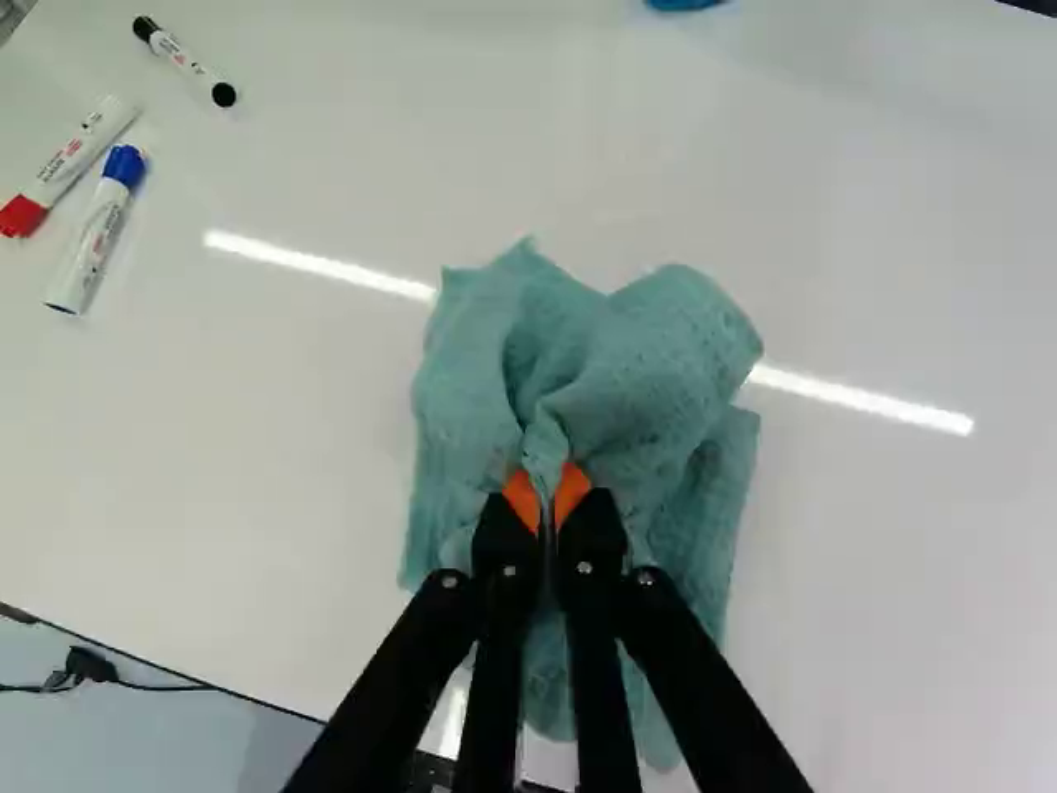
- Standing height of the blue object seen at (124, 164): 1.6cm
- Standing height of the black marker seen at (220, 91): 1.6cm
